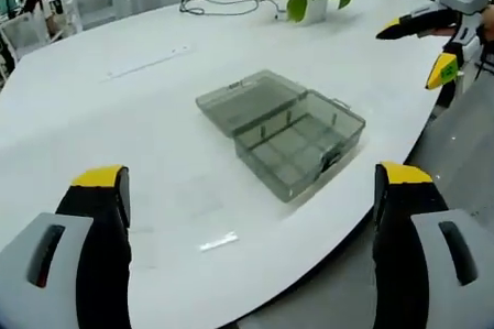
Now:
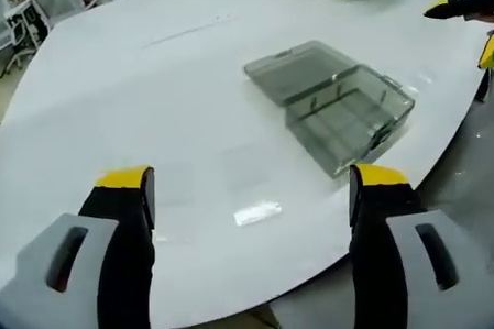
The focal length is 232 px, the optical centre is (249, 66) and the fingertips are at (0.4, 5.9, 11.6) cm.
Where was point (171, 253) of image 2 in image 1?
[140, 278]
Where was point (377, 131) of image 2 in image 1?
[326, 154]
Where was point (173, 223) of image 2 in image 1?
[140, 249]
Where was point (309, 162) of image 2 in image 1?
[261, 189]
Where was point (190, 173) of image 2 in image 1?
[151, 204]
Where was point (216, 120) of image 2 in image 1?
[171, 153]
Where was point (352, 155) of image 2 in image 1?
[304, 179]
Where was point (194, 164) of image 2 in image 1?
[153, 195]
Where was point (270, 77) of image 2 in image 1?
[221, 109]
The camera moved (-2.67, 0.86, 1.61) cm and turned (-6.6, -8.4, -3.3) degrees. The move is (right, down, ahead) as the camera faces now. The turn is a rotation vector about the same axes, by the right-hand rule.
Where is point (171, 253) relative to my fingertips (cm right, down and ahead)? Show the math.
In image 1: (140, 278)
Lens distortion: too large to triangulate
Depth by eye ≈ 17.5 cm
Right of the camera ≈ -8.3 cm
Down from the camera ≈ 19.9 cm
From the fingertips = (right, down, depth) − fingertips = (-8.3, 19.9, 17.5) − (0.4, 5.9, 11.6) = (-8.7, 14.0, 5.9) cm
Between the fingers? no
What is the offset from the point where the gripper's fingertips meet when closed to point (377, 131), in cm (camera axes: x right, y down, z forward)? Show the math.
In image 1: (326, 154)
Lens distortion: too large to triangulate
Depth by eye ≈ 23.6 cm
Right of the camera ≈ 15.1 cm
Down from the camera ≈ 7.7 cm
From the fingertips = (right, down, depth) − fingertips = (15.1, 7.7, 23.6) − (0.4, 5.9, 11.6) = (14.7, 1.8, 12.0) cm
Between the fingers? no
